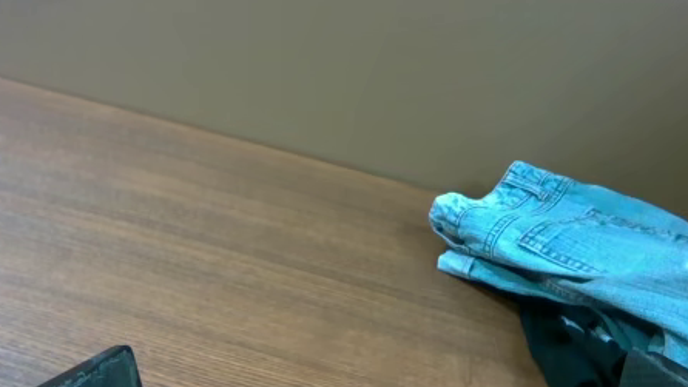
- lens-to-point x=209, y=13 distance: 58 cm
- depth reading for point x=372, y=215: 54 cm
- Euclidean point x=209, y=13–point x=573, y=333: 50 cm
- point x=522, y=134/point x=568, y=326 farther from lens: point x=522, y=134
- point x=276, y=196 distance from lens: 54 cm
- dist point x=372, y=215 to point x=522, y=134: 20 cm
